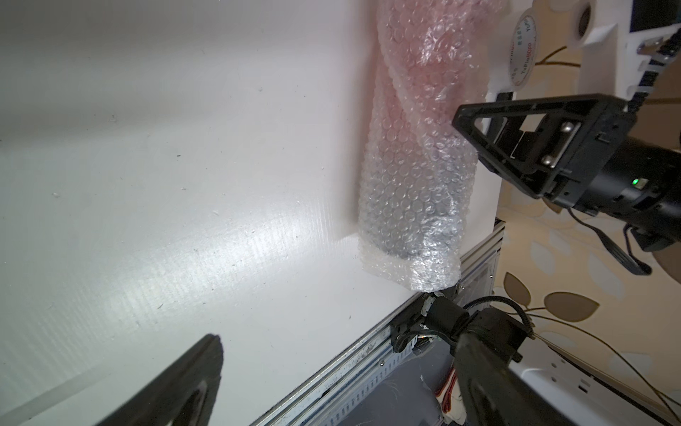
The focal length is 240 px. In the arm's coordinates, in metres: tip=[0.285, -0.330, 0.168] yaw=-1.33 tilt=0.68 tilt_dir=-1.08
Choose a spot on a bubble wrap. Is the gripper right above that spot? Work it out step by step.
Bubble wrap: pixel (431, 71)
Spot straight below the gripper: (233, 230)
Gap right in the image ~ 0.169 m
Gap up in the image ~ 0.123 m
Image right, in the arm's axes = (cos(yaw), sin(yaw)) = (cos(-1.33), sin(-1.33)) = (0.238, -0.971)
Image up, in the arm's axes = (-sin(yaw), cos(yaw)) = (0.971, 0.238)
Move = gap right * image right + gap up * image up = 0.169 * (0.238, -0.971) + 0.123 * (0.971, 0.238) = (0.160, -0.135) m
Goal = tip + move = (0.285, -0.330) + (0.160, -0.135) = (0.445, -0.465) m
Length of the move = sqrt(0.160**2 + (-0.135)**2) = 0.209 m
Lined up (within 0.02 m)? 0.209 >= 0.02, so no
